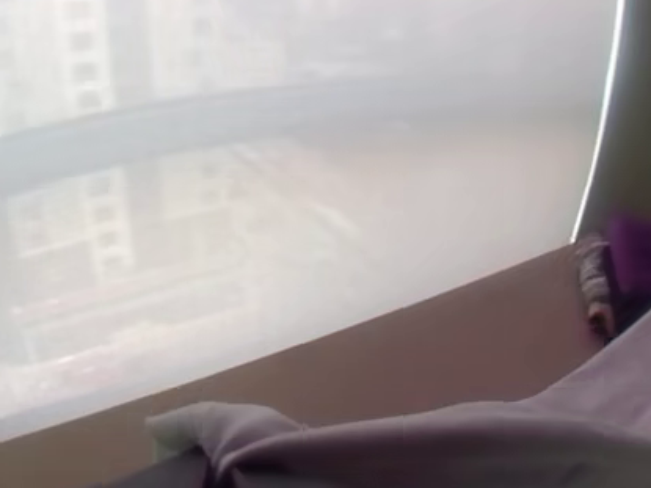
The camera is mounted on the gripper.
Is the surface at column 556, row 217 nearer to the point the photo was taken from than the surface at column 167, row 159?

No

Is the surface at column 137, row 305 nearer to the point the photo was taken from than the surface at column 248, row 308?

Yes

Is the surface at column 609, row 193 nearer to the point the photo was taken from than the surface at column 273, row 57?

No

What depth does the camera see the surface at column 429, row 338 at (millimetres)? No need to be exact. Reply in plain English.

From the viewpoint of this photo, the surface at column 429, row 338 is 597 millimetres away.

